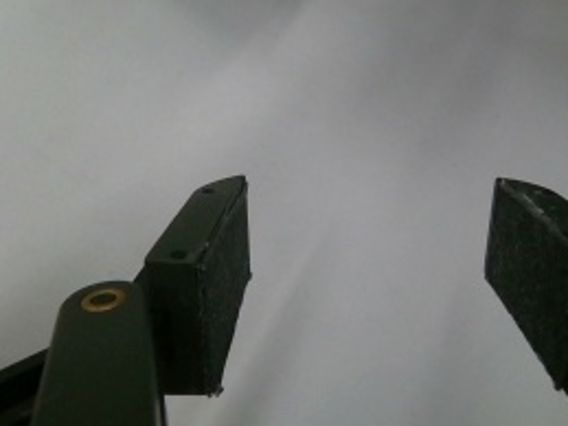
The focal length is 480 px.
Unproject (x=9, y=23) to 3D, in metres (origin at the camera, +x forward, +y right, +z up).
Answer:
(0.204, -0.114, 0.079)

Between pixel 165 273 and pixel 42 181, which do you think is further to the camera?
pixel 42 181

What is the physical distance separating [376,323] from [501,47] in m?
0.165

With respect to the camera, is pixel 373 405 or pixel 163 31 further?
pixel 163 31

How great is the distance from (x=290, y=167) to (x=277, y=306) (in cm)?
5.6

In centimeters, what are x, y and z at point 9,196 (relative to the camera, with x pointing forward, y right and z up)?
(17.3, -9.5, 0.6)

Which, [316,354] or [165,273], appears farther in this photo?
[316,354]

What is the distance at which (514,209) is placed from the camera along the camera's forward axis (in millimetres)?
94

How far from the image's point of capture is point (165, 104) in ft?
0.646

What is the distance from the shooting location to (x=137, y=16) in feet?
0.705

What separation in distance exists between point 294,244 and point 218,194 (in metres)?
0.082

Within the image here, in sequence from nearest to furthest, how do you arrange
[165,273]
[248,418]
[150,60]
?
[165,273] → [248,418] → [150,60]

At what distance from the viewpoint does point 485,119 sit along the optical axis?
0.216m

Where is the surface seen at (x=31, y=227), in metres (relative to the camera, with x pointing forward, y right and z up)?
(0.169, -0.086, -0.005)

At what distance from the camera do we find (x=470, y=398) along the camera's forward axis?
162 mm

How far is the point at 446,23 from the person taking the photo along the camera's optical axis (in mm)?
240

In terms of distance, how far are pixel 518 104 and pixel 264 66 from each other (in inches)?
4.89

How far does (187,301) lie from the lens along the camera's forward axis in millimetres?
75

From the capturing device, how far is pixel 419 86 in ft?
0.718

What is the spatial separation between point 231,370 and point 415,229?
3.46 inches

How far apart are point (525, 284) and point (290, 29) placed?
17.3 centimetres

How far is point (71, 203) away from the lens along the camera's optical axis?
17.4cm

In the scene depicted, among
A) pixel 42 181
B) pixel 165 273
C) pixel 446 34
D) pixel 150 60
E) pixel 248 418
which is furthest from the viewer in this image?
pixel 446 34
